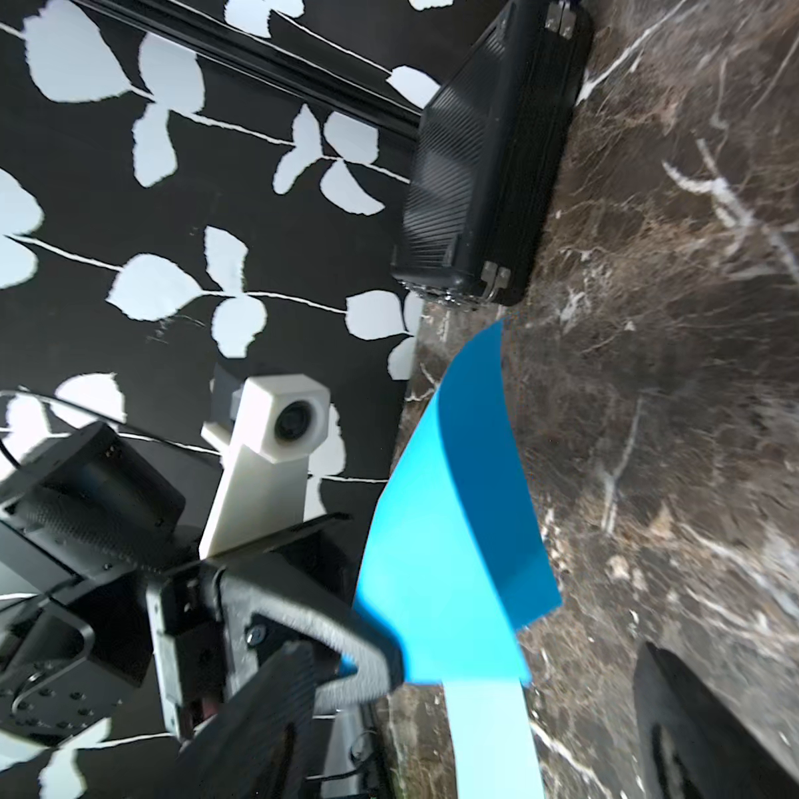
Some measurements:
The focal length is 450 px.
fingertips to the blue paper near (457, 580), forward component along the tool axis only in millimeters? Use a full sentence.
Answer:
The blue paper near (457, 580) lies ahead of the gripper tips, along the gripper axis, by 32 mm.
For alignment with the black case near (497, 118), is a left correction of the hand required?
Answer:
No
What's the lateral misalignment of the blue paper near (457, 580) relative to the jaws in millimeters? Use a full sentence.
Answer:
Centering the tool tip on the blue paper near (457, 580) calls for a sideways translation of 4 mm left.
what depth is the black case near (497, 118) at
In millimeters, please. Use a full sentence.
Answer:
Measured from the camera, the black case near (497, 118) is 329 mm away.
How far do you have to raise or lower the gripper, in its own frame, to point straight at the black case near (497, 118) in millimeters? Use a full sentence.
Answer:
According to the wrist camera, the black case near (497, 118) sits relative to the claw's center line at 121 mm up.
